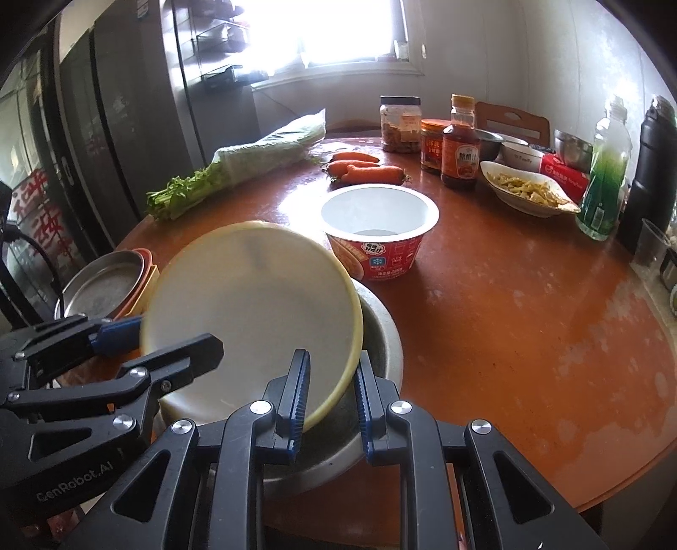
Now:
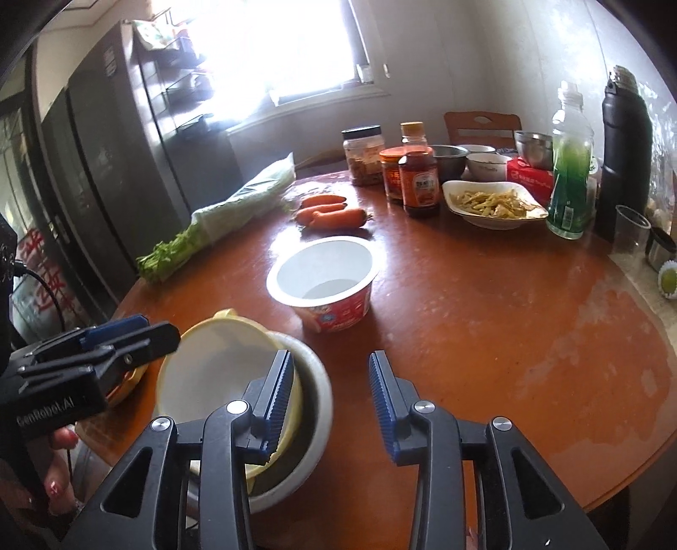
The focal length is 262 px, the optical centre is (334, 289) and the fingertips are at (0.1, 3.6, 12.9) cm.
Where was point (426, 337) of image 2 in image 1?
[474, 299]
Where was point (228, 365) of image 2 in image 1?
[250, 303]
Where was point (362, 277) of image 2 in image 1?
[416, 226]
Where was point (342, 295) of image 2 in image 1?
[398, 237]
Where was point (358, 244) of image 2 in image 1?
[410, 193]
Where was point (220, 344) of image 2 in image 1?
[246, 265]
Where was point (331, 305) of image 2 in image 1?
[386, 245]
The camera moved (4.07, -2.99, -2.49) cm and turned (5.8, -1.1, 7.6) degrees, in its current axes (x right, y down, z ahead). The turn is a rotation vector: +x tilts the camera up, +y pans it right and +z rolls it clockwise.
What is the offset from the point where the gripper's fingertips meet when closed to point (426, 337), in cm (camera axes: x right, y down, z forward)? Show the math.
Same point in image 1: (474, 299)
Lens distortion: too large to triangulate
Depth ≈ 21.8 cm
Right of the camera ≈ 8.1 cm
Down from the camera ≈ 4.2 cm
Offset = (right, down, depth) - fingertips = (8.1, 4.2, 21.8) - (0.1, 3.6, 12.9) = (8.0, 0.6, 8.9) cm
Between the fingers? no
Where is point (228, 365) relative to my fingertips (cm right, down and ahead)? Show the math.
Same point in image 1: (250, 303)
Lens distortion: too large to triangulate
Depth ≈ 18.0 cm
Right of the camera ≈ -8.0 cm
Down from the camera ≈ 5.7 cm
Offset = (right, down, depth) - fingertips = (-8.0, 5.7, 18.0) - (0.1, 3.6, 12.9) = (-8.1, 2.1, 5.1) cm
Between the fingers? no
